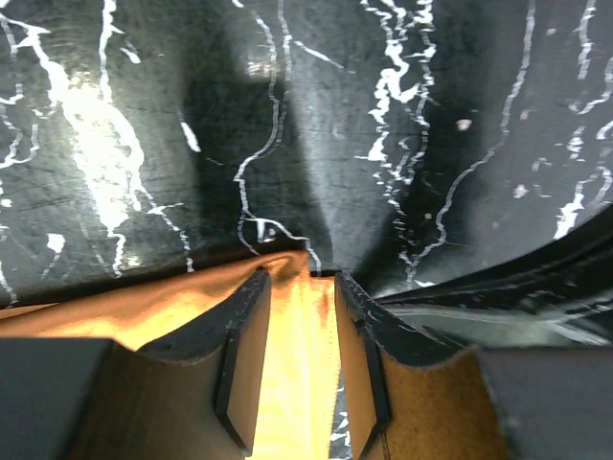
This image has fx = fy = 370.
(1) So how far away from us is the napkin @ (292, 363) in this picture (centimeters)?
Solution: 17.3 cm
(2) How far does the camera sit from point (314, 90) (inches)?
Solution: 4.9 in
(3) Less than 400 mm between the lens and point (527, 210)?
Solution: yes
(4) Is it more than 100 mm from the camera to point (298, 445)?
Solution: yes
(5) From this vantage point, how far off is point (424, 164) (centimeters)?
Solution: 14.9 cm
